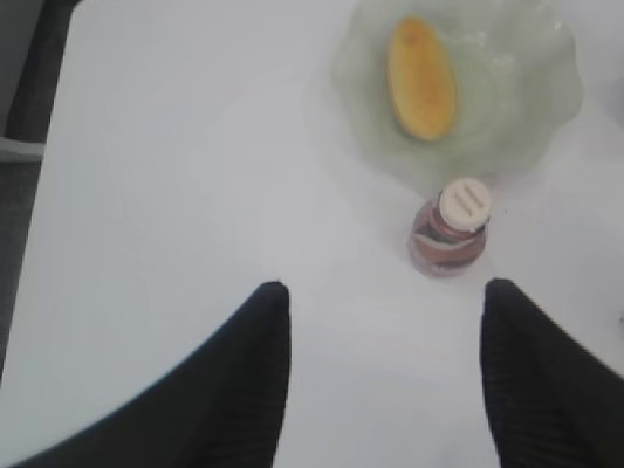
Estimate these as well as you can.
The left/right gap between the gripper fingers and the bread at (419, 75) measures 3.3cm right.
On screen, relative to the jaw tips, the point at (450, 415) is lower.
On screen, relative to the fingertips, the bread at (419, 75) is higher.
